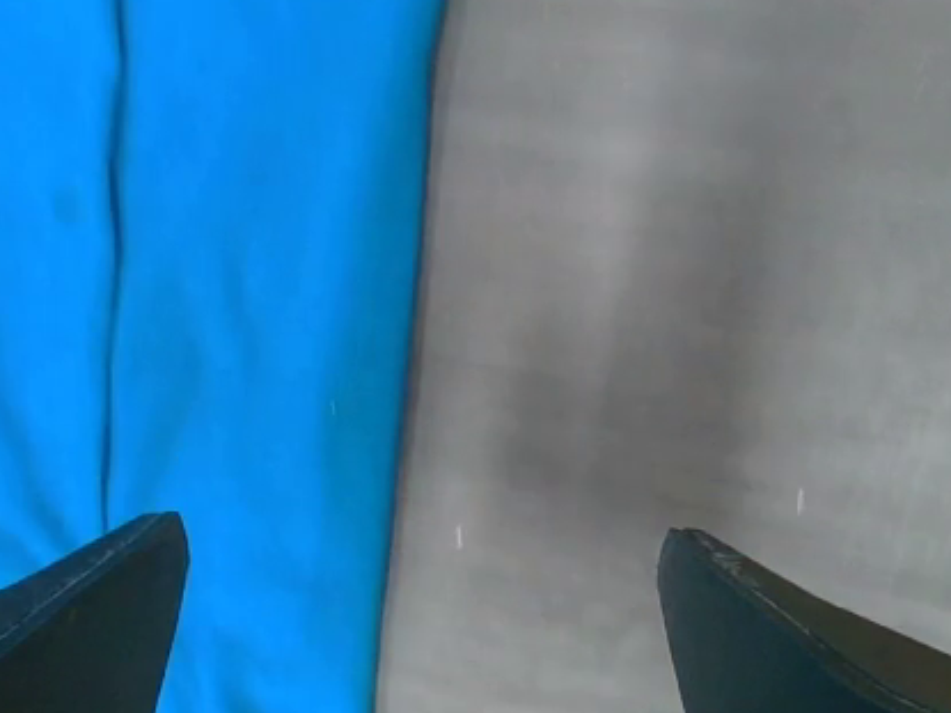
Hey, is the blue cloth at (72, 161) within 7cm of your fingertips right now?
No.
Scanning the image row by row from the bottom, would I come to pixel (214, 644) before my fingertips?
Yes.
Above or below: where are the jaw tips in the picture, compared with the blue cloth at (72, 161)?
Below.
